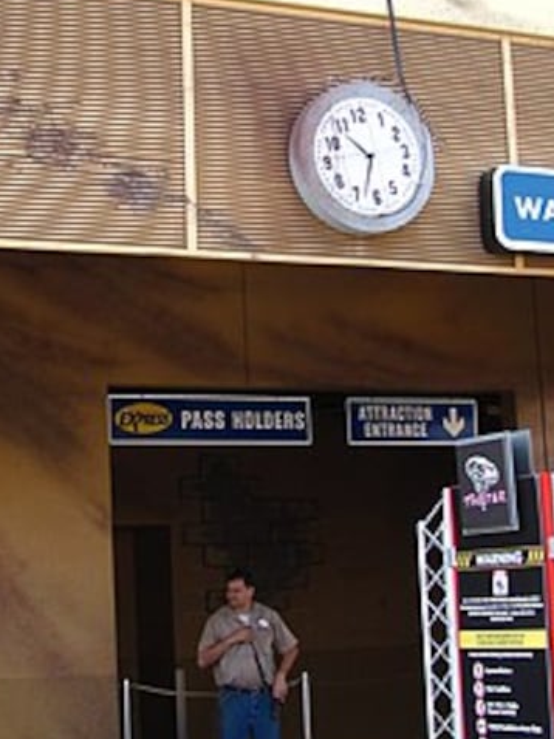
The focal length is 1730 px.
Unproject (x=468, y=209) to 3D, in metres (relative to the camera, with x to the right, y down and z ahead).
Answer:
(1.02, -0.85, 9.22)

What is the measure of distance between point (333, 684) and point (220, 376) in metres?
4.38

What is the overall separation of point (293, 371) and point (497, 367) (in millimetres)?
1900

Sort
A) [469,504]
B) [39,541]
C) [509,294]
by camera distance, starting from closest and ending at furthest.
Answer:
[469,504]
[39,541]
[509,294]

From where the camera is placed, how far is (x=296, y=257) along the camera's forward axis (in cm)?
875

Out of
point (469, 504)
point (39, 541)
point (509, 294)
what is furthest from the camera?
point (509, 294)

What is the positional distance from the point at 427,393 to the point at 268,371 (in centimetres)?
150

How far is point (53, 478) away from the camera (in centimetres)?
1215

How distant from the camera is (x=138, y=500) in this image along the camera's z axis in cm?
1555

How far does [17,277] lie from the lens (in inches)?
481

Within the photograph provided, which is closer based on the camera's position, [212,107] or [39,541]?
[212,107]

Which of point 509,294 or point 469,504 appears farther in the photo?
point 509,294

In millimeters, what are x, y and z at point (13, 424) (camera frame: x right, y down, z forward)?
(-1841, 383, 12083)

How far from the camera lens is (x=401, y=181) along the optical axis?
29.3ft

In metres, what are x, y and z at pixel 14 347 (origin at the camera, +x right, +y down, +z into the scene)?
(-1.85, -0.16, 12.17)

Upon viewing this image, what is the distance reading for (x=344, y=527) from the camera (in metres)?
16.4

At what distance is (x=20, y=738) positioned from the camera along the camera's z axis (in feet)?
38.8

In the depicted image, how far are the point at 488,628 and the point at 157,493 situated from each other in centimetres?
841

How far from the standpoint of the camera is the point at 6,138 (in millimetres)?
8127

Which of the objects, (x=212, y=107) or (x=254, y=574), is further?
(x=254, y=574)

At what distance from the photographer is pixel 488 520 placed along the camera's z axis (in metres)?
7.40

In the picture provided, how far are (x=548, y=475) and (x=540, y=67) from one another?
334 cm

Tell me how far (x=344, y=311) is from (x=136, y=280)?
1.81 m
